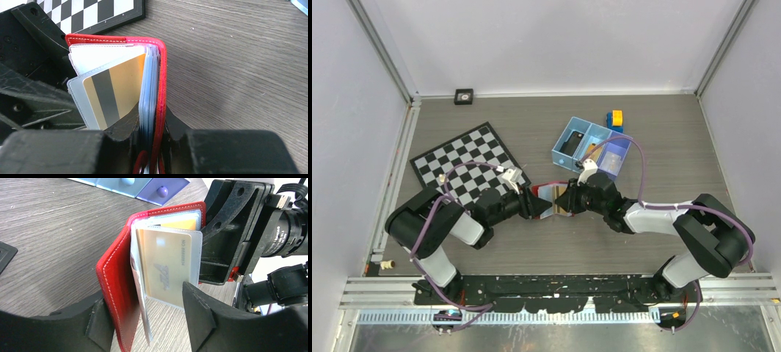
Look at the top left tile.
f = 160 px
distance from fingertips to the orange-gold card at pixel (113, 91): 0.043 m
